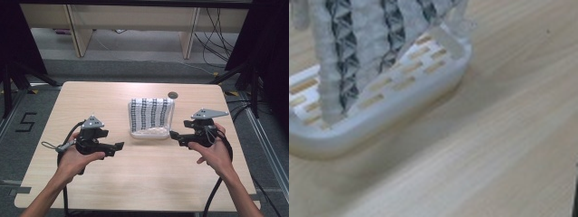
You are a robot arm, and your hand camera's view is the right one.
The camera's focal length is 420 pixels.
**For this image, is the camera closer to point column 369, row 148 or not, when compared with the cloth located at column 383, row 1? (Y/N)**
N

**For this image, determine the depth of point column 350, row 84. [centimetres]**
~21.0 cm

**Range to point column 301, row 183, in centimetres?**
~25.3 cm

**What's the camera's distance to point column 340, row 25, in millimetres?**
~190 mm

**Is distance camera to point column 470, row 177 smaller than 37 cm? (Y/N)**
Y

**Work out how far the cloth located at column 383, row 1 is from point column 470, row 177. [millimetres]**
~135 mm

